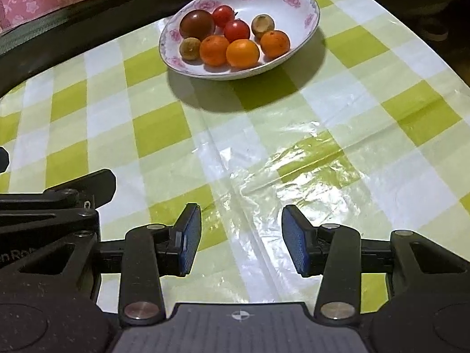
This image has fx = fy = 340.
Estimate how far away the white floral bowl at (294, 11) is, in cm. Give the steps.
Real size ≈ 18.4 cm
Edges: (160, 52), (319, 9)
Apparent size = √((319 − 160)² + (52 − 9)²) = 165 px
Depth = focal length × real size / apparent size = 340 × 18.4 / 165 = 37.9 cm
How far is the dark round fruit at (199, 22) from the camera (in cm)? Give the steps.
Real size ≈ 4.1 cm
Edges: (181, 34), (211, 16)
Apparent size = √((211 − 181)² + (34 − 16)²) = 35 px
Depth = focal length × real size / apparent size = 340 × 4.1 / 35 = 39.8 cm
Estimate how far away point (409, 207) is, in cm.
22.2
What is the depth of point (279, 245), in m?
0.230
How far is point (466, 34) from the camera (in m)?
0.748
